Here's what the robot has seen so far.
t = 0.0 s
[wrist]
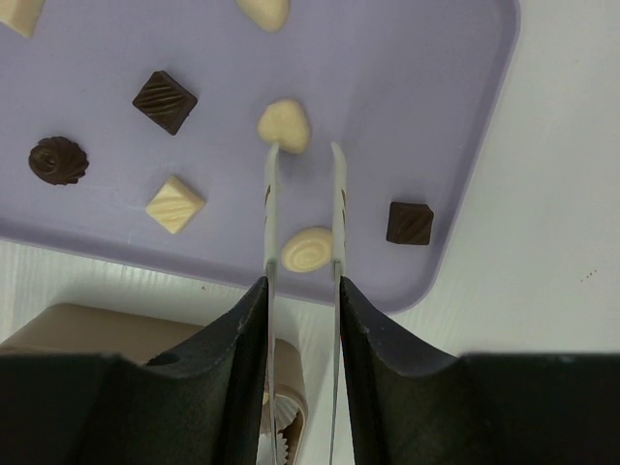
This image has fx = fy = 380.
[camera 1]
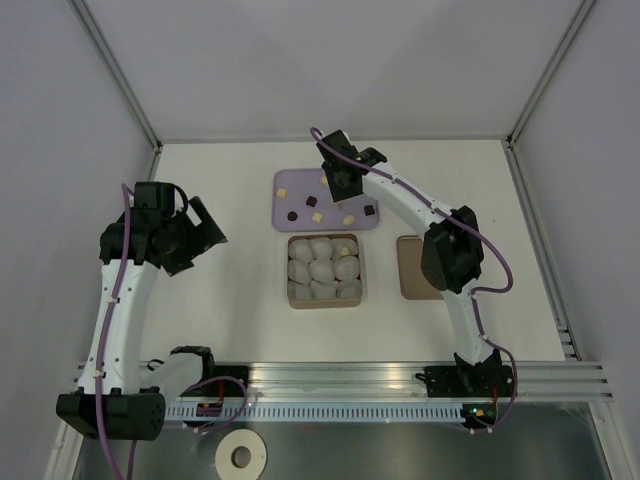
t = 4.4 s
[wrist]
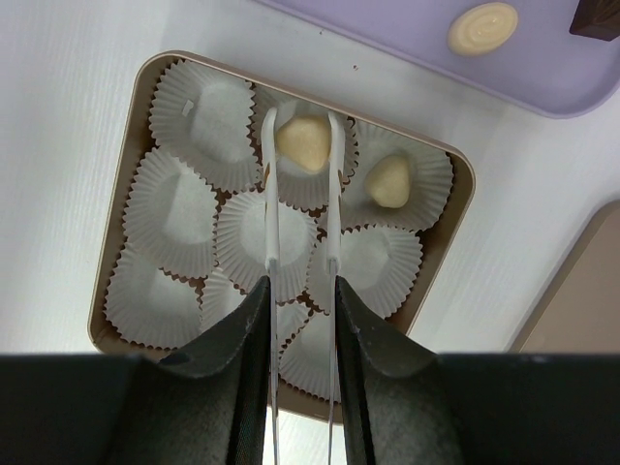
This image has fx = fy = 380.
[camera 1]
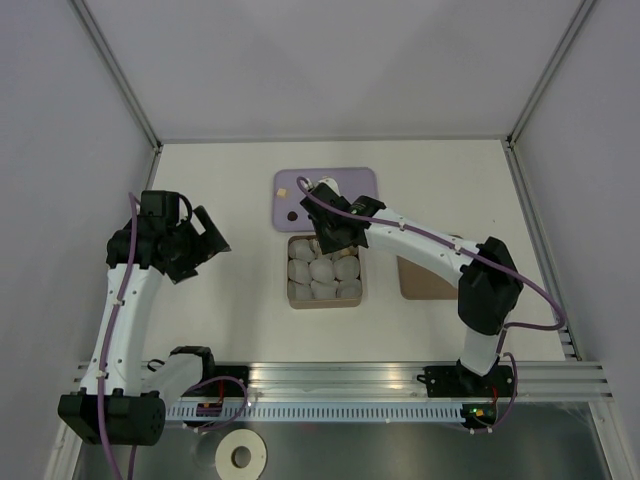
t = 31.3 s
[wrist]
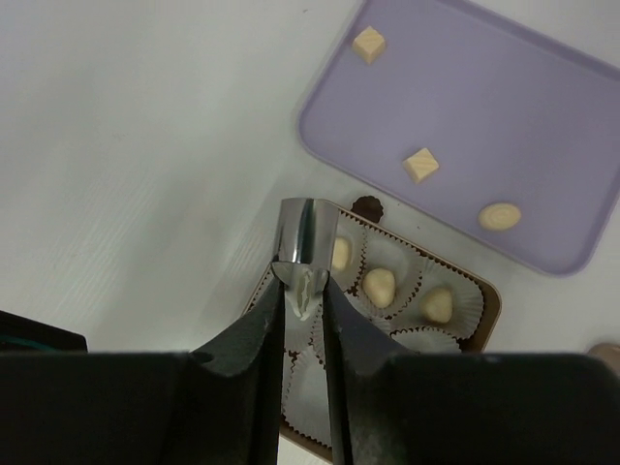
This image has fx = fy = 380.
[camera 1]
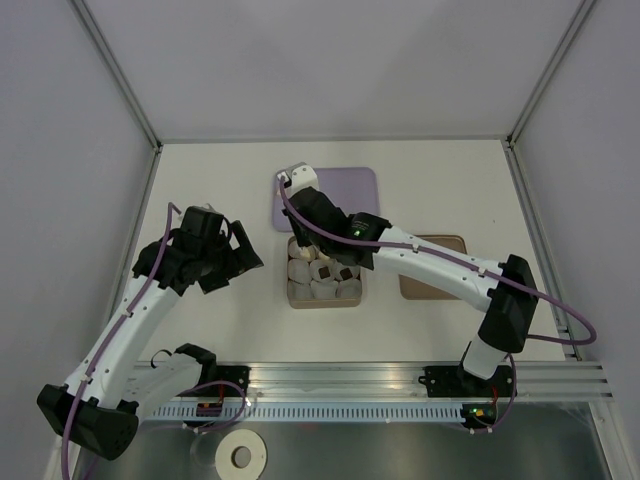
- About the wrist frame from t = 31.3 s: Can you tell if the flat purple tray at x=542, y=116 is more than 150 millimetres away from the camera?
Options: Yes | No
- Yes
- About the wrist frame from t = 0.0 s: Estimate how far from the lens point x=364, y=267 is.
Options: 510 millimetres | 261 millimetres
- 261 millimetres
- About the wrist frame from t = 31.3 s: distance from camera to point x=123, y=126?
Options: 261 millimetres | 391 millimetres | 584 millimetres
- 391 millimetres
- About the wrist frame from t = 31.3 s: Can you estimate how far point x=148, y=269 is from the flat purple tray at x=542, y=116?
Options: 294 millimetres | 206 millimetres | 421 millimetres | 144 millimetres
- 421 millimetres
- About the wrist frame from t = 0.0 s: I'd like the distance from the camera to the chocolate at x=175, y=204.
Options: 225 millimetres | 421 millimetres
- 225 millimetres
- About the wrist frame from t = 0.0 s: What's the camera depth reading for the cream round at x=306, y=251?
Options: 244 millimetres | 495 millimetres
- 244 millimetres
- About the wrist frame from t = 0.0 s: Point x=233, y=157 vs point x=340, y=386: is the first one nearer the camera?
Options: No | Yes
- Yes
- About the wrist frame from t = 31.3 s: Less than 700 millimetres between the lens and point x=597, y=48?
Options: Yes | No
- Yes
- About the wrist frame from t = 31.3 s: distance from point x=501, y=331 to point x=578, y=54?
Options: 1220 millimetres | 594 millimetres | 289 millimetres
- 289 millimetres
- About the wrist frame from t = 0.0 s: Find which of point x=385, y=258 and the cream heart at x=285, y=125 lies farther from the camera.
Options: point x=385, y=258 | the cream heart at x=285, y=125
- point x=385, y=258
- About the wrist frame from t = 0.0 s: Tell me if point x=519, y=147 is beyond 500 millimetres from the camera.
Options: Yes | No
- No
